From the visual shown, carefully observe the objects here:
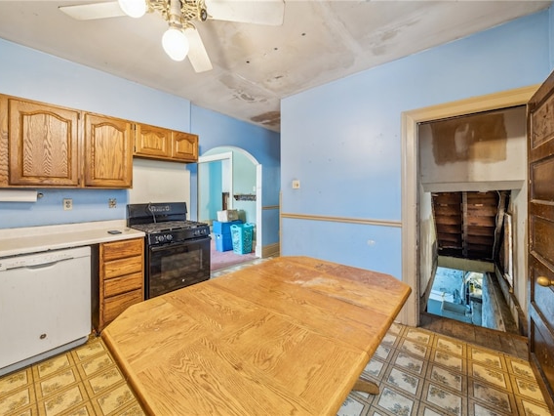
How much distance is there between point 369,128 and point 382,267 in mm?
1512

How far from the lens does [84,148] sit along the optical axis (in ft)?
7.31

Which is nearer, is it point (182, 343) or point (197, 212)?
point (182, 343)

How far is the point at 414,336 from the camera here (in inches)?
90.5

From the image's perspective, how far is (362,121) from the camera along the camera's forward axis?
8.90ft

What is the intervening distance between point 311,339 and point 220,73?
2765 millimetres

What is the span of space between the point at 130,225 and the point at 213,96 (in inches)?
78.4

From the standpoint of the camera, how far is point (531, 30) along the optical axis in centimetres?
192

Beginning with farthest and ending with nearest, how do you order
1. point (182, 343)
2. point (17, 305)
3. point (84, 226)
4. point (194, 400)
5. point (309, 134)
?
point (309, 134)
point (84, 226)
point (17, 305)
point (182, 343)
point (194, 400)

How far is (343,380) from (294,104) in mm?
3222

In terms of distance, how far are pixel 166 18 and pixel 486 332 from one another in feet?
12.1

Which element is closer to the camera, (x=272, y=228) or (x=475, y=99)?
(x=475, y=99)

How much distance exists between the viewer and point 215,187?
6.95 meters

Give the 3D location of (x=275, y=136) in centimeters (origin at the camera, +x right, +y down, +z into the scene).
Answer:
(-5, -151, 501)

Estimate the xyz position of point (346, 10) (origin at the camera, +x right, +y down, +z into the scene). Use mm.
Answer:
(510, -1467, 1791)

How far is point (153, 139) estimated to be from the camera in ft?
8.98

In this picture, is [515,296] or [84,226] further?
[515,296]

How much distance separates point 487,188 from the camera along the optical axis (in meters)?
3.13

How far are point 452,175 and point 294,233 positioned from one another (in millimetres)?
2207

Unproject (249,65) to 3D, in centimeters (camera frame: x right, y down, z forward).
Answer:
(-30, -151, 252)

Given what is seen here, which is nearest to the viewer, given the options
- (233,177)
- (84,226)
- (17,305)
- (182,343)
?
(182,343)

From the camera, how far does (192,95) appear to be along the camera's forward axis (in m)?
3.17

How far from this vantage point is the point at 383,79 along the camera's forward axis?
2.57m
